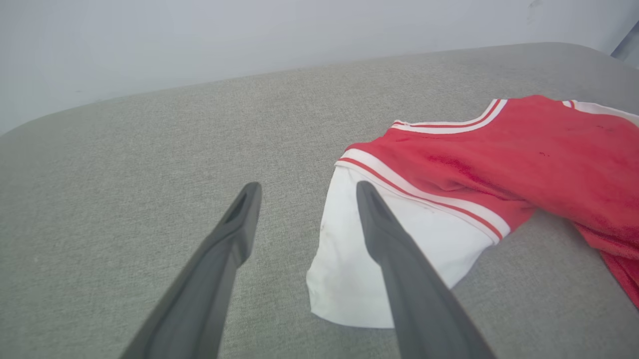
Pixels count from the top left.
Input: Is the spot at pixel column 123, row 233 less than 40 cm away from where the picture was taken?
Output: Yes.
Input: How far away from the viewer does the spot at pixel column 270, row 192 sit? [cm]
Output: 21.4
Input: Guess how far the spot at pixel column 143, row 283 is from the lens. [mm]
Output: 168
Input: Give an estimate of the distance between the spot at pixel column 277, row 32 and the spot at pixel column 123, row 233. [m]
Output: 0.471
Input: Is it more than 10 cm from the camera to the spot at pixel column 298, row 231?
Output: Yes.
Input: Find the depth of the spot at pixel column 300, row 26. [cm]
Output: 50.8
